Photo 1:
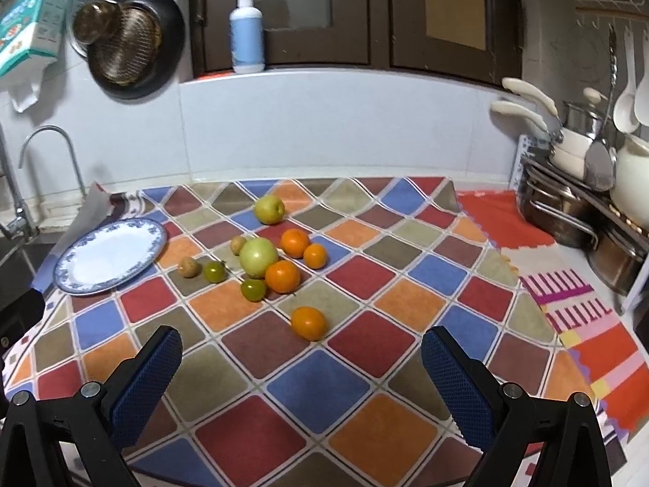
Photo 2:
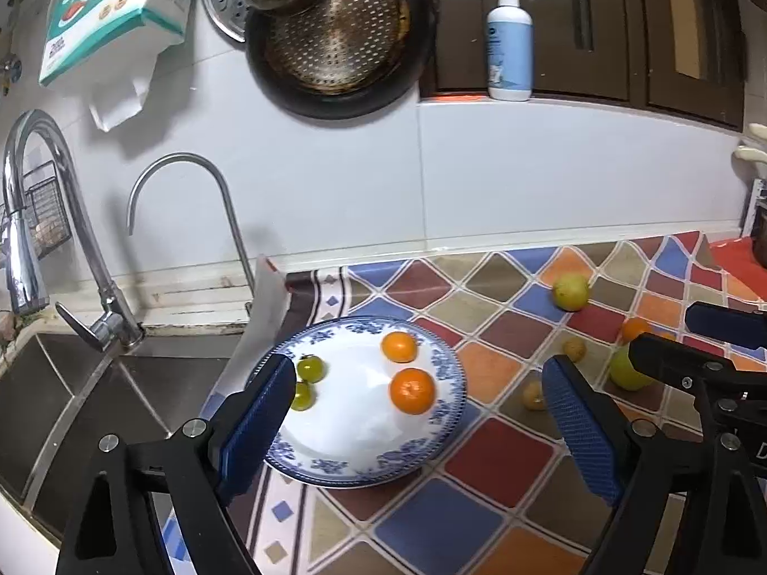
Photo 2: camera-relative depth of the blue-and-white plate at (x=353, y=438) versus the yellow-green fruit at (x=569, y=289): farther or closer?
closer
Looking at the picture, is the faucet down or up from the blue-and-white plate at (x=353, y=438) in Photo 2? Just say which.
up
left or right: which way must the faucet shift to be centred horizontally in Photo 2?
right
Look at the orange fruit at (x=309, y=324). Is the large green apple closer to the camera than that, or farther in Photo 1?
farther
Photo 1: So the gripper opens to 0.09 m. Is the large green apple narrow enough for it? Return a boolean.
true
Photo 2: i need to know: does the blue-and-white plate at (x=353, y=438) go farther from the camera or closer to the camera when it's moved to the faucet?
farther
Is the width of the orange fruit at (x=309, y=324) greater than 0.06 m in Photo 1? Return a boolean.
false
